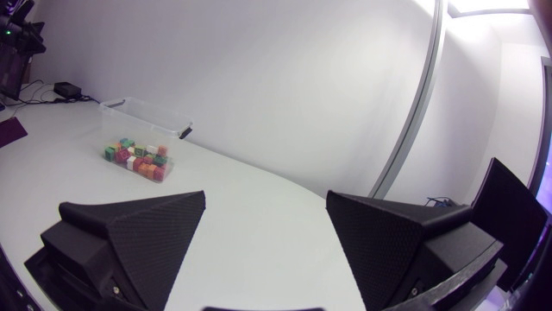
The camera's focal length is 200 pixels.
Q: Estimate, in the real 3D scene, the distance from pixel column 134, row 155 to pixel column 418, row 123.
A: 38.2 in.
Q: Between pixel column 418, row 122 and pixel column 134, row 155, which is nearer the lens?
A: Pixel column 134, row 155.
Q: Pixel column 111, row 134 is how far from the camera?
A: 17.3 in.
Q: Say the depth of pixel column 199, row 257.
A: 13.7 in.
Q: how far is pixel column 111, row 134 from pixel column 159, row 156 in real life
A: 7.0 in.
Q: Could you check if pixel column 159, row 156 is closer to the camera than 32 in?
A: Yes.
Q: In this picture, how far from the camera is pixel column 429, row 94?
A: 21.4 in.
